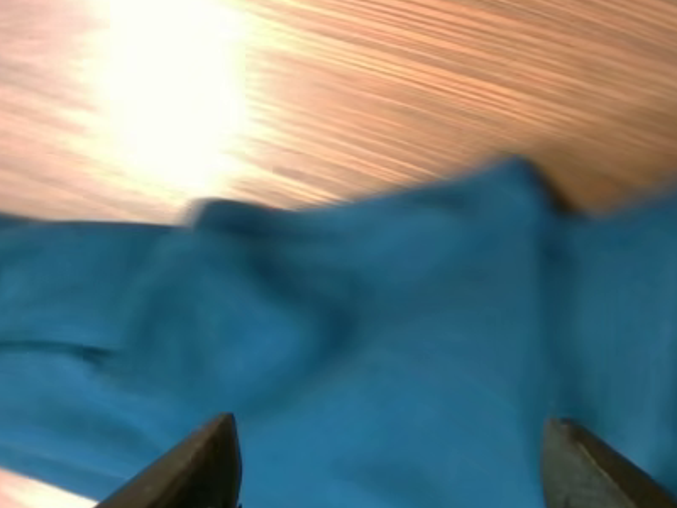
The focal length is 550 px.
What's the z-distance of the spot at (603, 9) from the camera? Give it in cm. Roughly is fine.
=> 21 cm
Estimate how far from the lens the spot at (473, 158) is. Give it in cm. Roughly is fine.
=> 23 cm
Work out which of the spot at (41, 171) and the spot at (435, 276) is closer to the camera.
=> the spot at (435, 276)
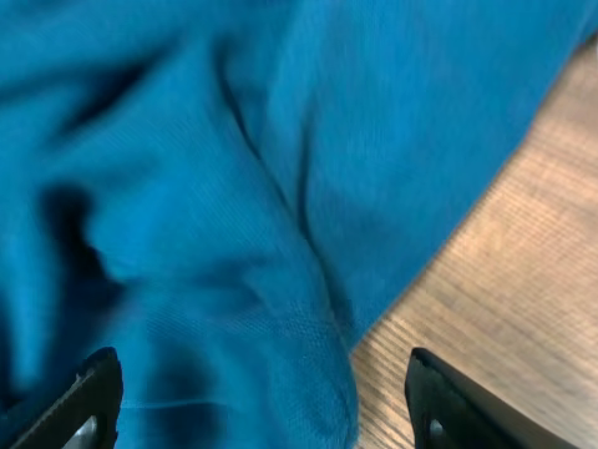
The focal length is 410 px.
What's the z-distance of the spot at (511, 227) from the camera? Give it in cm. Roughly is fine.
=> 15 cm
Estimate how far from the lens the spot at (380, 72) is. Give it in cm. Roughly is fine.
=> 13 cm
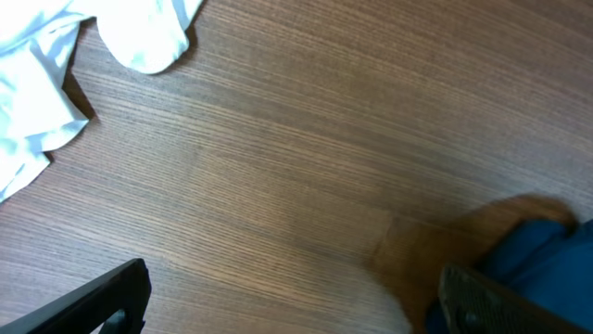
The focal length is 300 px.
What's the z-distance of the spot at (314, 122) from the camera? Give it in cm. Roughly is fine.
=> 23 cm
Estimate how far from the lens the spot at (536, 134) is. Give it in cm. Roughly is fine.
=> 25 cm
